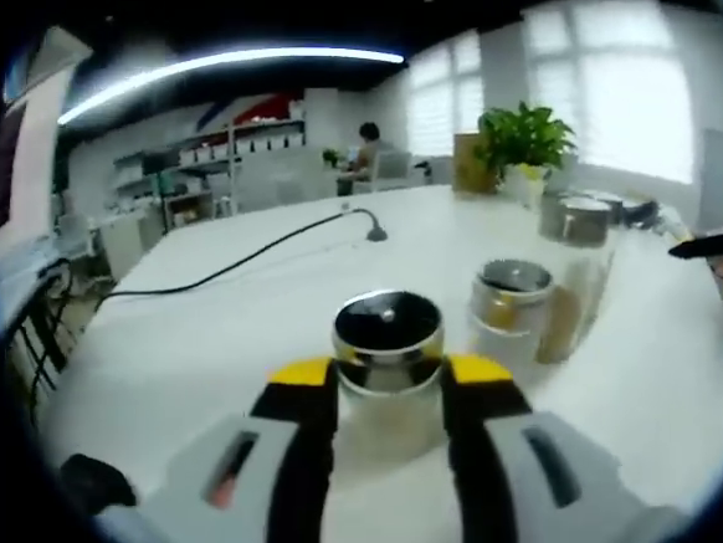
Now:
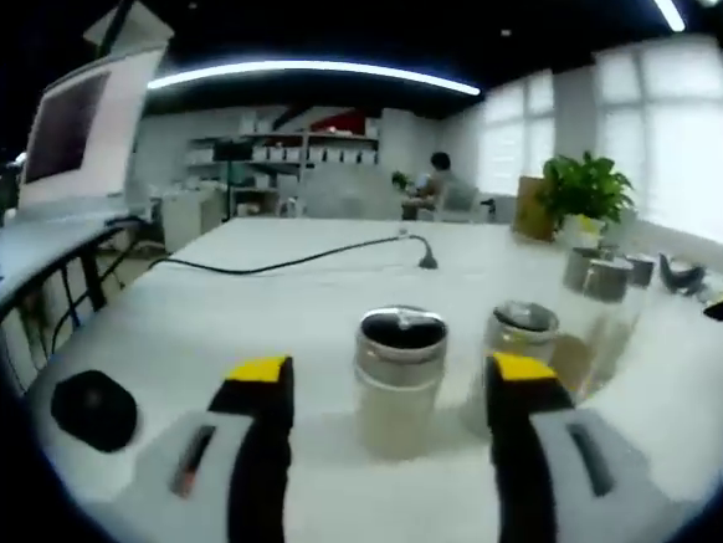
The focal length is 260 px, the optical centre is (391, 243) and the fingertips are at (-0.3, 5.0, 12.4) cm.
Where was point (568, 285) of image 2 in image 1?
[545, 234]
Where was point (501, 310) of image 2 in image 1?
[485, 272]
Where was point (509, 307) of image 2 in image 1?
[494, 268]
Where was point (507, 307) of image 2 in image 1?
[491, 269]
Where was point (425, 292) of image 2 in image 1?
[382, 266]
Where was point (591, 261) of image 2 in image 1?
[568, 206]
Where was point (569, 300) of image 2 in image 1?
[548, 249]
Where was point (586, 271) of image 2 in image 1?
[564, 217]
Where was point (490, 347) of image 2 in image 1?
[477, 316]
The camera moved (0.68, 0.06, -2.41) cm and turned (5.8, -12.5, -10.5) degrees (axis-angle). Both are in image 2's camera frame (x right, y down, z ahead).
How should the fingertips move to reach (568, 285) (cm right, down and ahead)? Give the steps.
Match in image 1: (545, 234)
Lens distortion: too large to triangulate
Depth by eye: about 14.9 cm
Right of the camera: about 12.4 cm
Down from the camera: about 2.9 cm
Offset = (right, down, depth) - fingertips = (12.4, 2.9, 14.9) - (-0.3, 5.0, 12.4) = (12.7, -2.1, 2.5) cm
Is that point where the fingertips would close? no
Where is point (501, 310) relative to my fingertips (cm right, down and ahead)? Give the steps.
Match in image 1: (485, 272)
Lens distortion: too large to triangulate
Depth by eye: about 13.9 cm
Right of the camera: about 6.5 cm
Down from the camera: about 3.9 cm
Offset = (right, down, depth) - fingertips = (6.5, 3.9, 13.9) - (-0.3, 5.0, 12.4) = (6.8, -1.1, 1.5) cm
Is that point where the fingertips would close? no
